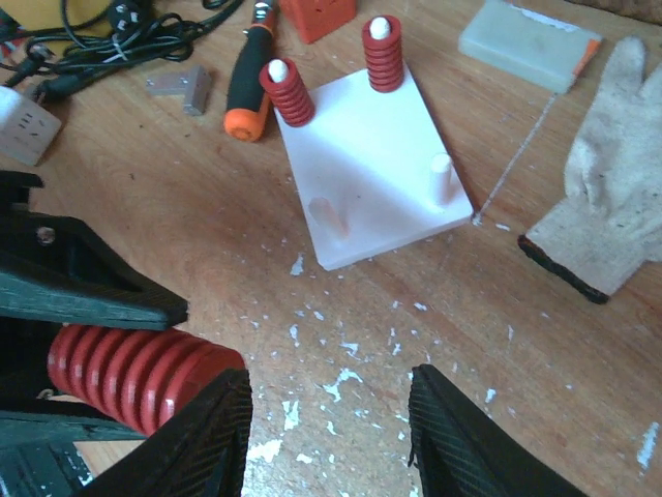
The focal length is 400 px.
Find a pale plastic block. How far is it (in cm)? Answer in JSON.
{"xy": [362, 159], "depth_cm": 32.3}
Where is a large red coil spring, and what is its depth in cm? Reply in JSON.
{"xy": [139, 375], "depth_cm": 10.6}
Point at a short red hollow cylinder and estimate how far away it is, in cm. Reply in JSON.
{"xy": [385, 61], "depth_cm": 30.4}
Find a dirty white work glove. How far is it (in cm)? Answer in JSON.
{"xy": [596, 237], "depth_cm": 26.8}
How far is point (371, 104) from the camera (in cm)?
33.7
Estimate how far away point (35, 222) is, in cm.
14.0
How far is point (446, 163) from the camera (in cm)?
24.2
